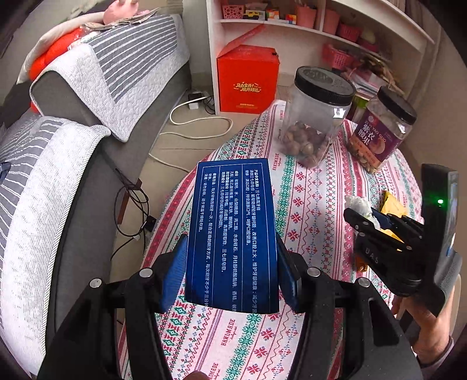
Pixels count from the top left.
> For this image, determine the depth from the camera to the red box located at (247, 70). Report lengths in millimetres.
Approximately 628 millimetres
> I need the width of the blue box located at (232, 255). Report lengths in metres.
Approximately 0.057 metres
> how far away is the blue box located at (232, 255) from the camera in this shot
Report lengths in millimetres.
Approximately 105 millimetres
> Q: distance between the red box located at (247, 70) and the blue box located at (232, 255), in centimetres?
Approximately 76.5 centimetres
